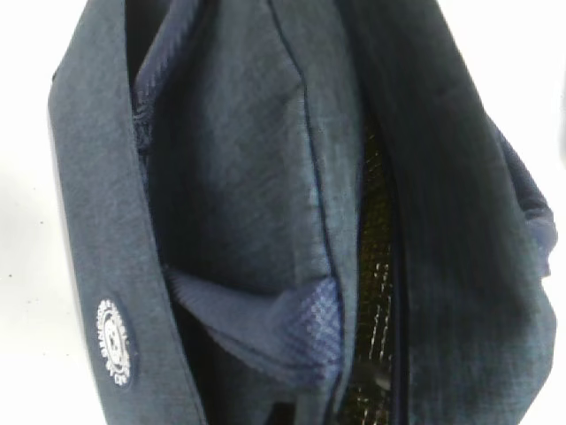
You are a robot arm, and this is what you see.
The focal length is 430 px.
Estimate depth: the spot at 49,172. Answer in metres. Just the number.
0.278
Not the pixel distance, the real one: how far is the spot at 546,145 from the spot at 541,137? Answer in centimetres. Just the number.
1.0
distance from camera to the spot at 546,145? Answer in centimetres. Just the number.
47.6
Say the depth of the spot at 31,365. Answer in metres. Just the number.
0.245
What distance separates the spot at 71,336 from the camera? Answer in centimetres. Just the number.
25.6
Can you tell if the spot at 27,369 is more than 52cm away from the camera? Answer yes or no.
no
